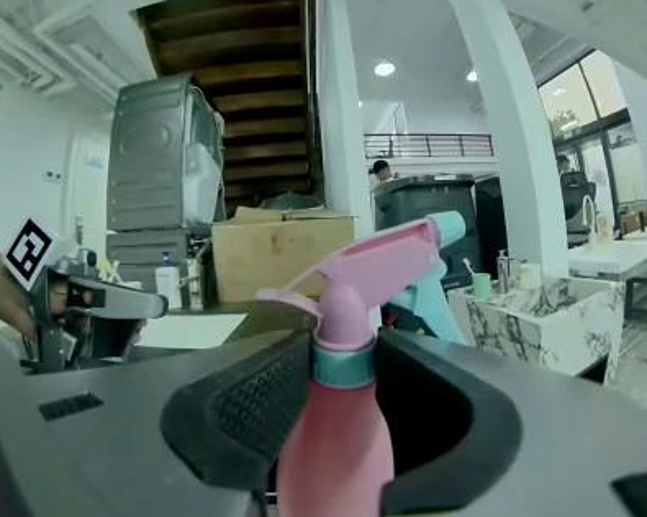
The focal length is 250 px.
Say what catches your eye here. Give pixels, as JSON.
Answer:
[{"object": "bottle", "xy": [333, 470]}]

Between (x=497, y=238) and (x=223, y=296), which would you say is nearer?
(x=223, y=296)

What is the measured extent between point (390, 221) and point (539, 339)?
0.94 meters

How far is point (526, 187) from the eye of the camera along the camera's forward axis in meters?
0.95

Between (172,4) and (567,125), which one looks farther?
(567,125)

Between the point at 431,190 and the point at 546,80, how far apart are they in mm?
5284

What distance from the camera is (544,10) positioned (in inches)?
36.50

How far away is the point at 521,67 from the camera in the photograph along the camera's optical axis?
0.82 m

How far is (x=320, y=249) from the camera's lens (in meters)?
0.89

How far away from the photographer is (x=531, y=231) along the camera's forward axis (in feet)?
3.20

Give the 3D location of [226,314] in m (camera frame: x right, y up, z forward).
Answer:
(-0.305, -0.185, 0.784)

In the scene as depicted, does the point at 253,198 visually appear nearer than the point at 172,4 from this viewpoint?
No

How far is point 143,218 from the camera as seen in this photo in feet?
3.59

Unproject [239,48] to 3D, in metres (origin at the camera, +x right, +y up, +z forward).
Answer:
(-0.673, 1.525, 1.392)

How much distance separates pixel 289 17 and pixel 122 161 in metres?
1.50

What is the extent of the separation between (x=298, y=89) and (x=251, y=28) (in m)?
0.64

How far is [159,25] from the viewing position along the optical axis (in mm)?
1110

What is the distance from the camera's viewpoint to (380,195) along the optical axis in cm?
133.2
